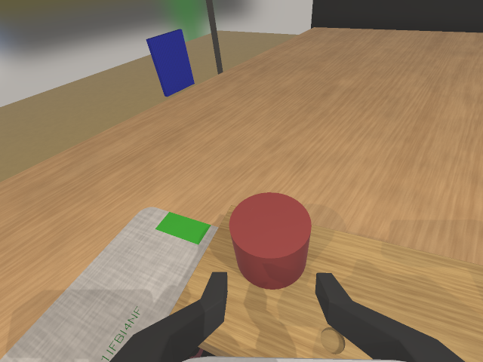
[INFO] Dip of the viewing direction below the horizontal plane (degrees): 42
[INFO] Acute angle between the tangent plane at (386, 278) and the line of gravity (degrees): 90
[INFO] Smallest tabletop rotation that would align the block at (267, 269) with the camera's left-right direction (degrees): 22
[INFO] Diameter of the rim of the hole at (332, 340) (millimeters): 14
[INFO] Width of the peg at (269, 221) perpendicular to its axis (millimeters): 53
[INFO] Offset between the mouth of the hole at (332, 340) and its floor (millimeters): 5
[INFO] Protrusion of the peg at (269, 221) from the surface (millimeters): 41
